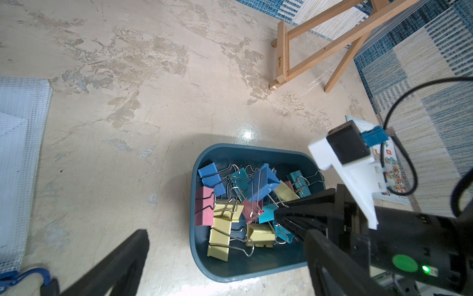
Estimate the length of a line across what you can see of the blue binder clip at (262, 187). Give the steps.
Actual span: about 3.5 cm
Edge pixels: (253, 176), (268, 194)
Span in the image = sqrt((268 - 253)^2 + (194 - 176)^2) = 23 px
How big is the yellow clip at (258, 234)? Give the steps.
Actual span: about 4.9 cm
Edge pixels: (247, 234), (275, 236)
Span in the image = sqrt((275 - 247)^2 + (236 - 234)^2) = 28 px
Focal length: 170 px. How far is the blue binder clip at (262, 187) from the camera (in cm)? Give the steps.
Distance from the camera = focal length * actual span / span in the image = 170 * 3.5 / 23 = 25.9 cm
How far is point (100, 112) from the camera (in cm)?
25.4
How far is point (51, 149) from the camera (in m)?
0.217
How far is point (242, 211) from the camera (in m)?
0.268
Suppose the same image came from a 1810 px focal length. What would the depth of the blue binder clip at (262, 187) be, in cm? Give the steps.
Distance from the camera = focal length * actual span / span in the image = 1810 * 3.5 / 23 = 275.4 cm
